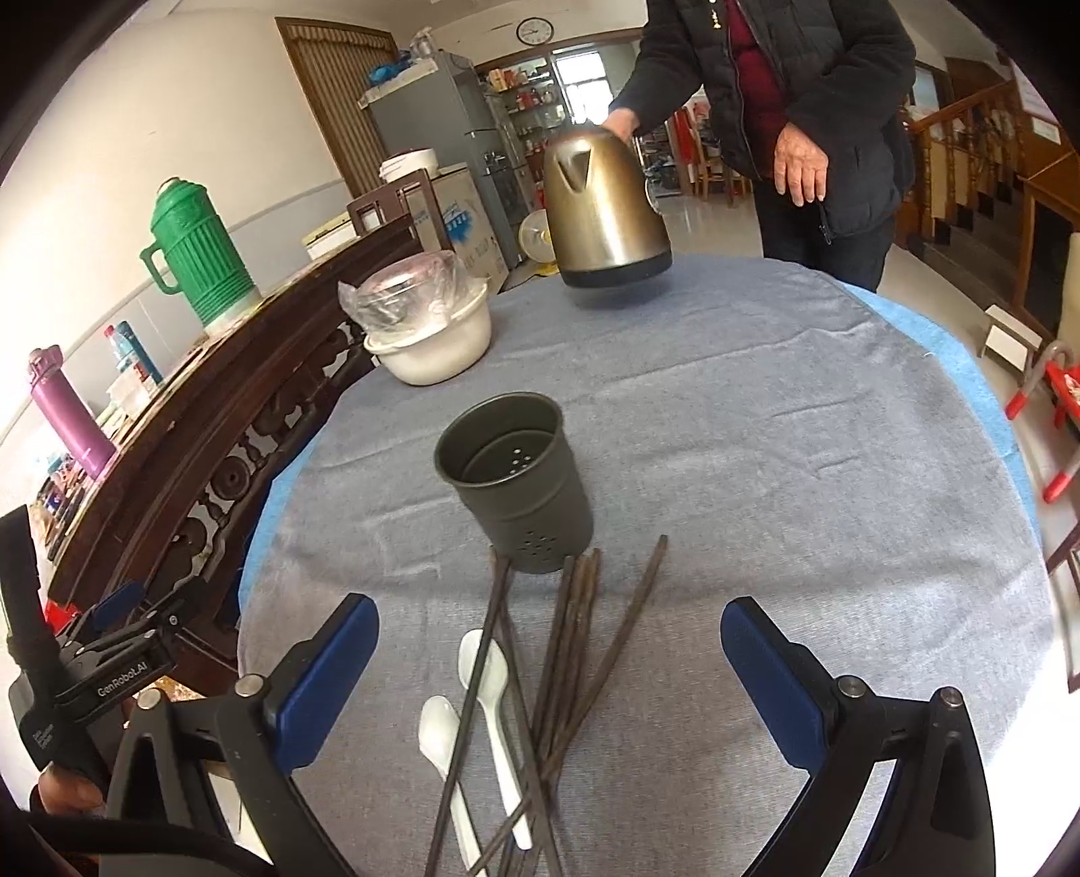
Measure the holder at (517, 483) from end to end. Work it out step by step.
Actual size ≈ 12.3 cm
Edge pixels: (472, 407), (583, 550)
Size in pixels = sqrt((583 - 472)^2 + (550 - 407)^2) = 181 px
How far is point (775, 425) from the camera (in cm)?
31.4
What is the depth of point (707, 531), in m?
0.269
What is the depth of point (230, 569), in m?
0.413
